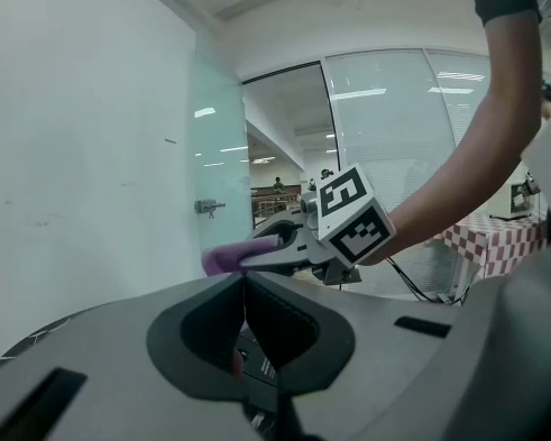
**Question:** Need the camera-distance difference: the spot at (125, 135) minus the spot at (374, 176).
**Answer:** -81.1 cm

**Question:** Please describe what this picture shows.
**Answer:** A wide-angle view from a gripper with dark jaws shows a person's bare arm extending toward another handheld device with black-and-white square markers and a purple tip, in a room with a white wall, frosted glass panels and an open doorway.

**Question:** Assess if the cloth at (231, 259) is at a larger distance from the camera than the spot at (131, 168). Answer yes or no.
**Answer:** No

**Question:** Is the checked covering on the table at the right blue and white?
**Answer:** No, it is red and white.

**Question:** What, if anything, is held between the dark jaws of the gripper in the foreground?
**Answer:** A dark object with a screen or label is partly visible between the jaws, but it is unclear whether they are gripping it.

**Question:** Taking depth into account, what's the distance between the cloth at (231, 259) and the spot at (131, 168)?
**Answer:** 74.6 cm

